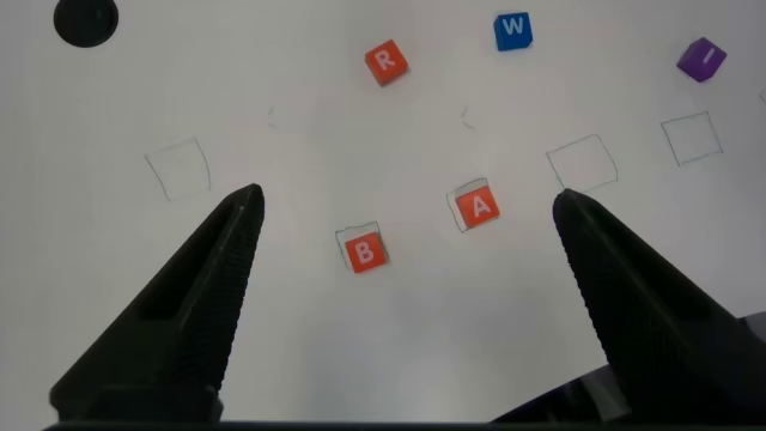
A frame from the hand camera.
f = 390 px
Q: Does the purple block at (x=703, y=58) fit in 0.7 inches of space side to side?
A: No
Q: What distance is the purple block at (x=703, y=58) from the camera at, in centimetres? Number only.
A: 37.3
